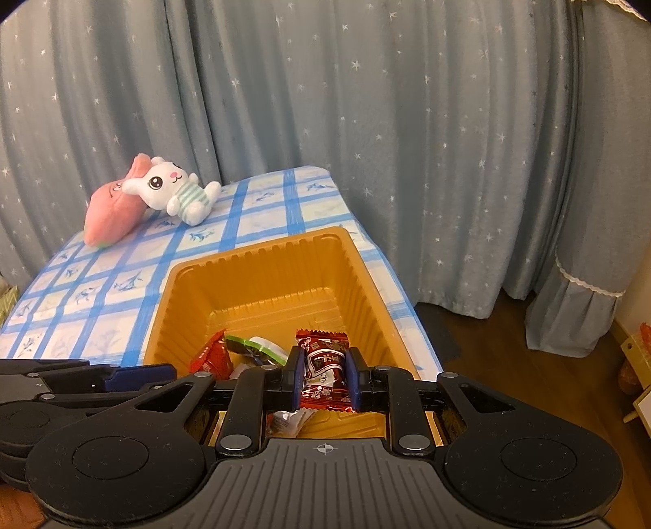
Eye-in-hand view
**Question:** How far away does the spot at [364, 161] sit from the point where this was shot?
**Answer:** 31.0 in

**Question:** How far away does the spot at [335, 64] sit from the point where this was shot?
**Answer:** 24.5 in

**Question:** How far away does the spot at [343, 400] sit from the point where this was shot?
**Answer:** 4.8 in

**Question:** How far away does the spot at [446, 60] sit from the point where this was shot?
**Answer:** 25.3 in

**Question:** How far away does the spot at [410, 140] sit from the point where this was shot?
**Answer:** 31.2 in

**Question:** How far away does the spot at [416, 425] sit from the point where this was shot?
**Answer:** 2.4 in

